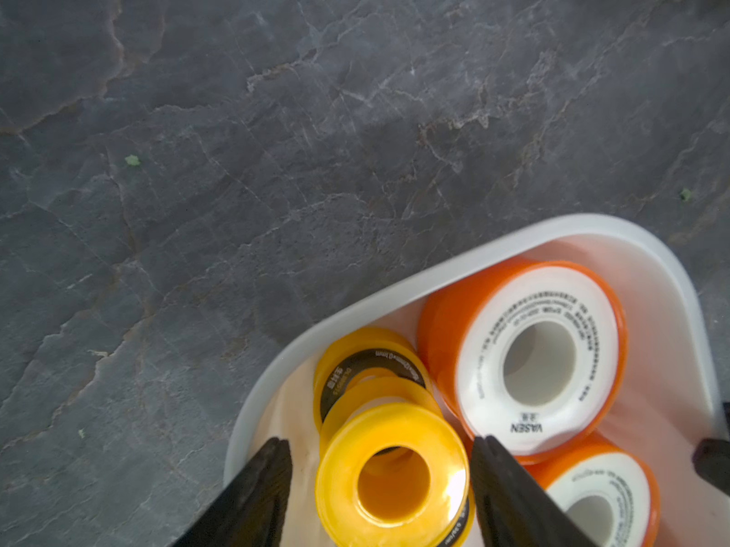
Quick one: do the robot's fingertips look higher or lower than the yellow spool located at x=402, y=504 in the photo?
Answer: higher
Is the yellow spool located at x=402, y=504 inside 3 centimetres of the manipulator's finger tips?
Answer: yes
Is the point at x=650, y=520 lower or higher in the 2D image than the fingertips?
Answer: lower
